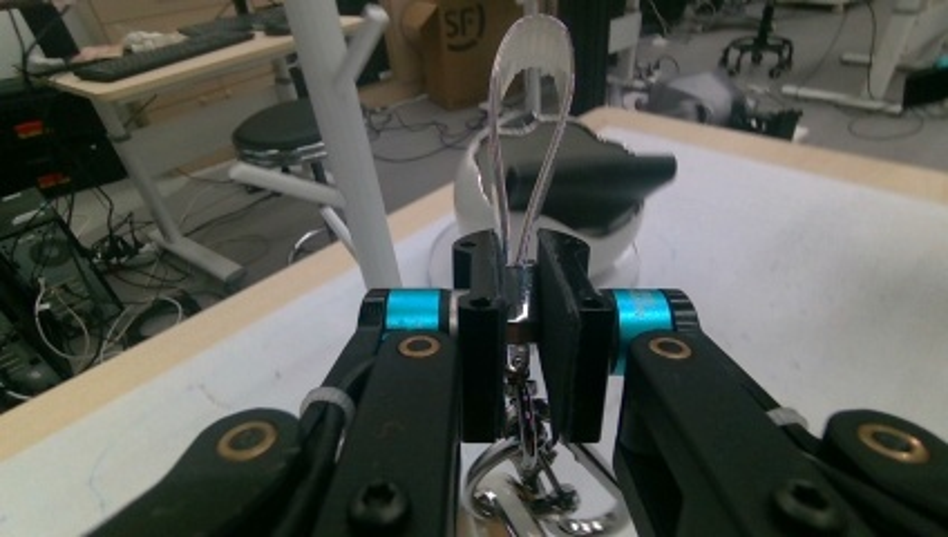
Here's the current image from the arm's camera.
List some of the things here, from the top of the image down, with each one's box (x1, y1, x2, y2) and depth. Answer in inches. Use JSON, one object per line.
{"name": "cardboard box", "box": [402, 0, 523, 110], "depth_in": 98.2}
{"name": "black office chair", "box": [720, 0, 794, 78], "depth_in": 111.0}
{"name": "white rack stand", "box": [286, 0, 400, 289], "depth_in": 7.8}
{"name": "white rack stand", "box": [608, 2, 642, 107], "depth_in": 98.3}
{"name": "black keyboard", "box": [74, 31, 253, 83], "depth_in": 44.0}
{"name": "wooden desk", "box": [51, 34, 293, 282], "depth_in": 59.6}
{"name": "black computer tower", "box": [0, 78, 127, 197], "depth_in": 82.9}
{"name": "black stool", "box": [233, 98, 335, 264], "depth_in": 41.8}
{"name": "wooden desk", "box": [0, 110, 948, 535], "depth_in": 14.2}
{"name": "black computer tower", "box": [0, 307, 72, 412], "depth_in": 46.3}

